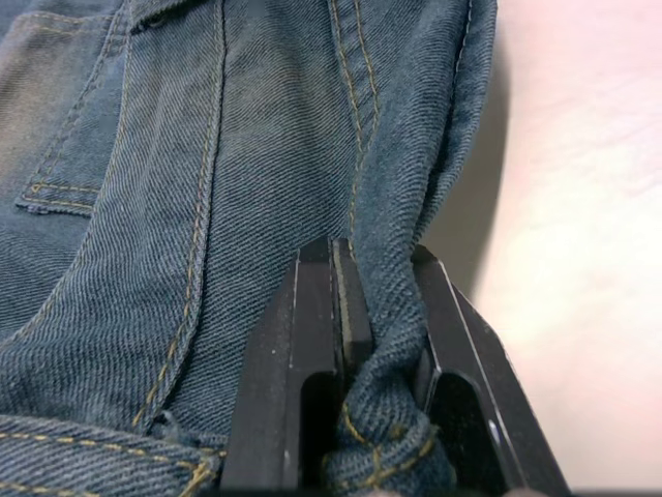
- checking depth order, the point at 329,283 or the point at 319,27 nearer the camera?
- the point at 329,283
- For this image, determine the depth of the bunched cloth at 388,415. Answer in cm.
- approx. 5.9 cm
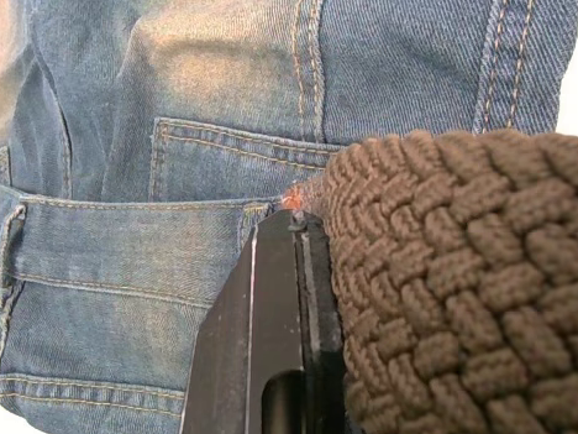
- checking depth order, the point at 45,302 or the braided belt at 499,287 nearer the camera?
- the braided belt at 499,287
- For this image, determine the depth of the point at 217,47. Answer in cm.
- approx. 19.1 cm
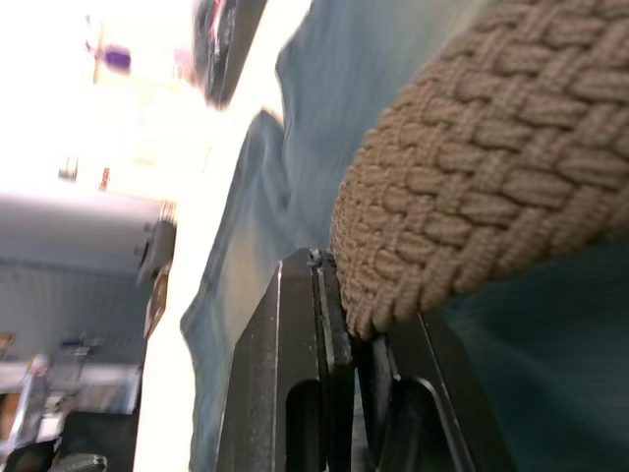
- checking depth order, the point at 261,123 or the point at 286,223 nearer the camera?
- the point at 286,223
- For this image, determine the depth of the point at 327,349. Answer in cm.
- approx. 6.0 cm
